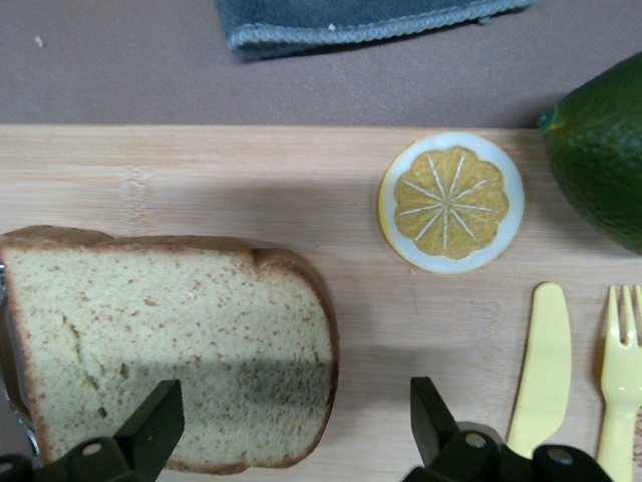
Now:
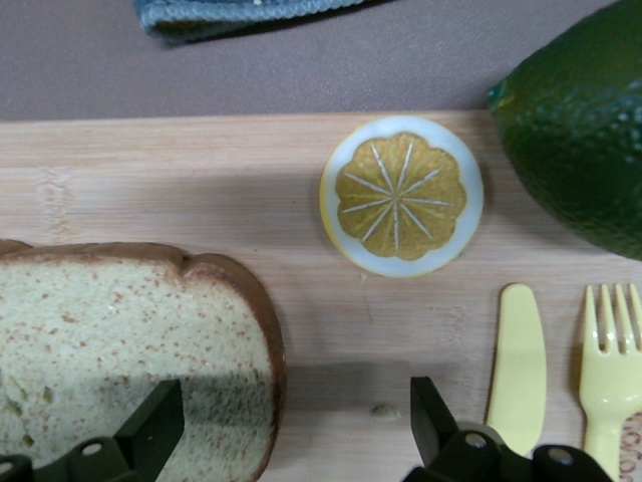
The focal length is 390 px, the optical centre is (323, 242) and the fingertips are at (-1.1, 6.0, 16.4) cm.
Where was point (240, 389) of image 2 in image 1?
[301, 369]
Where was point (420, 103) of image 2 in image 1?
[467, 121]
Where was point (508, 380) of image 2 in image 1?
[536, 369]
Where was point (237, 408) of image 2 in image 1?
[297, 387]
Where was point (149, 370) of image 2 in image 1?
[220, 350]
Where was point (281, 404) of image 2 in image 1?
[336, 384]
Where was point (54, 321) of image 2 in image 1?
[137, 304]
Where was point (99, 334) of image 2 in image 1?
[177, 317]
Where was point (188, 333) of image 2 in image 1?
[258, 318]
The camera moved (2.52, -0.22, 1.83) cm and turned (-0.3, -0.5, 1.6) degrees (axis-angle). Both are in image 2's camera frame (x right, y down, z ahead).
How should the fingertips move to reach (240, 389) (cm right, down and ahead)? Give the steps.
Same point in image 1: (301, 369)
Lens distortion: small
Without the rotation = (301, 369) rotated by (0.3, 0.5, -1.6) degrees = (308, 367)
Parallax in x = 308 - 240 = 68 px
Pixels from centre = 308 - 323 = -15 px
Depth = (focal length * move right - pixels from centre * move ahead) / parallax = (390 * 2.52 - (-15) * 1.83) / 68 = (982.8 - (-27.45)) / 68 = 1010.25 / 68 = 14.9 cm
Right of the camera = (x - centre x) * depth / focal length = (240 - 323) * 14.9 / 390 = -3.2 cm
Down from the camera = (y - centre y) * depth / focal length = (389 - 242) * 14.9 / 390 = 5.6 cm
Offset = (right, down, depth) - fingertips = (-3.2, 5.6, 14.9) - (-1.1, 6.0, 16.4) = (-2.1, -0.4, -1.5) cm
Between the fingers? maybe
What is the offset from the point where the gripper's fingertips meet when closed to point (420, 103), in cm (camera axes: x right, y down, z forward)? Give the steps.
Same point in image 1: (467, 121)
Lens distortion: small
Without the rotation = (467, 121) rotated by (0.3, 0.5, -1.6) degrees = (468, 114)
Parallax in x = 468 - 420 = 48 px
Pixels from centre = 468 - 323 = 145 px
Depth = (focal length * move right - pixels from centre * move ahead) / parallax = (390 * 2.52 - 145 * 1.83) / 48 = (982.8 - 265.35) / 48 = 717.45 / 48 = 14.9 cm
Right of the camera = (x - centre x) * depth / focal length = (420 - 323) * 14.9 / 390 = 3.7 cm
Down from the camera = (y - centre y) * depth / focal length = (103 - 242) * 14.9 / 390 = -5.3 cm
Offset = (right, down, depth) - fingertips = (3.7, -5.3, 14.9) - (-1.1, 6.0, 16.4) = (4.8, -11.3, -1.5) cm
Between the fingers? no
